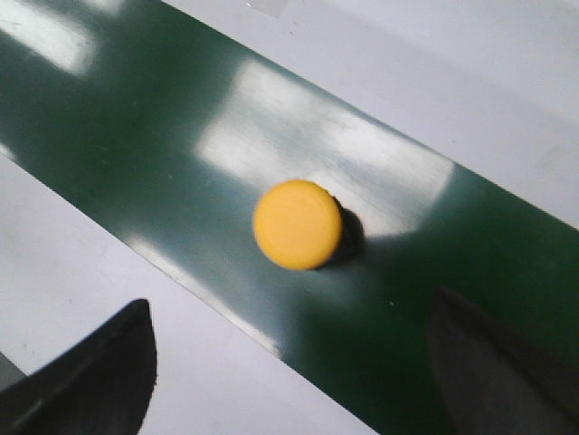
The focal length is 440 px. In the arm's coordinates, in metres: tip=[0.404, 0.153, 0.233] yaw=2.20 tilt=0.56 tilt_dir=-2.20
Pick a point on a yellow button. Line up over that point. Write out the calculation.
Yellow button: pixel (296, 217)
Where the gripper would land: (345, 304)
Gap right in the picture: about -0.009 m
Gap up in the picture: about 0.036 m
Picture right, in the arm's axes = (cos(yaw), sin(yaw)) = (cos(2.20), sin(2.20)) = (-0.589, 0.808)
Picture up, in the arm's axes = (-sin(yaw), cos(yaw)) = (-0.808, -0.589)
Move = gap right * picture right + gap up * picture up = -0.009 * (-0.589, 0.808) + 0.036 * (-0.808, -0.589) = (-0.024, -0.028) m
New position = tip + move = (0.404, 0.153) + (-0.024, -0.028) = (0.380, 0.125) m
Length of the move = sqrt((-0.024)^2 + (-0.028)^2) = 0.037 m
Lined up before moving (within 0.02 m)? 0.037 >= 0.02, so no
